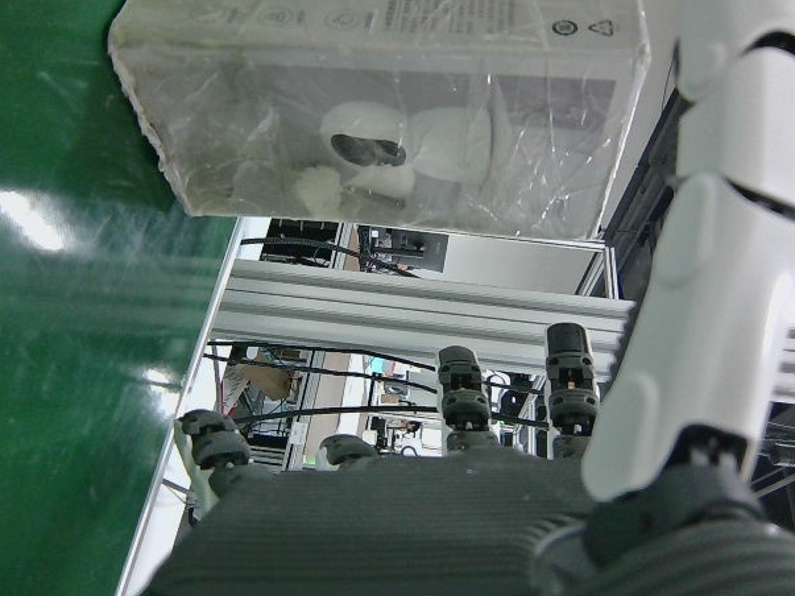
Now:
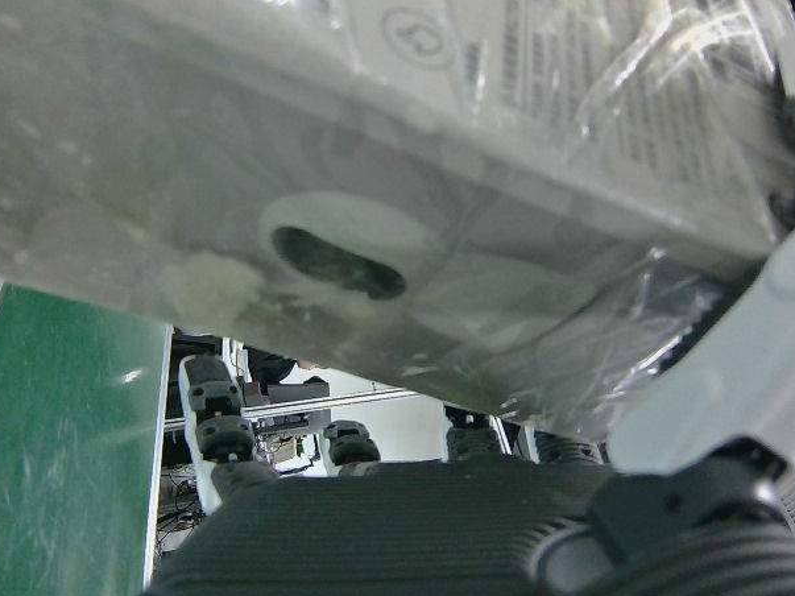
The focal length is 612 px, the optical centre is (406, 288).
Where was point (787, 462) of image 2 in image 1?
on the gripper
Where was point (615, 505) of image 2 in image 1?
on the gripper
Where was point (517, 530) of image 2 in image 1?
on the gripper
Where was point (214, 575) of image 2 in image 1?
on the gripper
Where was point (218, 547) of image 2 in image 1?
on the gripper
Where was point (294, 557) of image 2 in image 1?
on the gripper
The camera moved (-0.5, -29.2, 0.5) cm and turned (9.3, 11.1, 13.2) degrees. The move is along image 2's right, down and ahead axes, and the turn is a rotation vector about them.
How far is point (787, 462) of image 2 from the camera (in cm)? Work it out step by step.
In image 1: it moves with the camera, so can't triangulate
Depth by eye ≈ 8.2 cm
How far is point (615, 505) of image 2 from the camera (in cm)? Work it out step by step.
In image 1: it moves with the camera, so can't triangulate
Depth by eye ≈ 8.5 cm
